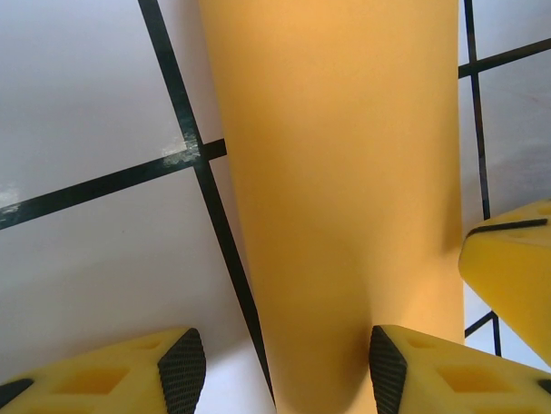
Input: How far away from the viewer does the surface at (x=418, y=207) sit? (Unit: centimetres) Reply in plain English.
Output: Estimated at 11.9 centimeters.
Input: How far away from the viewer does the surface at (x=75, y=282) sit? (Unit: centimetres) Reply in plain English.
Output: Estimated at 7.8 centimeters.
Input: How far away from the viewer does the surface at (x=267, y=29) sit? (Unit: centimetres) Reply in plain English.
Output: Estimated at 7.6 centimeters.
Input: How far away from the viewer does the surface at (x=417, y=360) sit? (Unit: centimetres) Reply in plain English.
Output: Estimated at 6.9 centimeters.
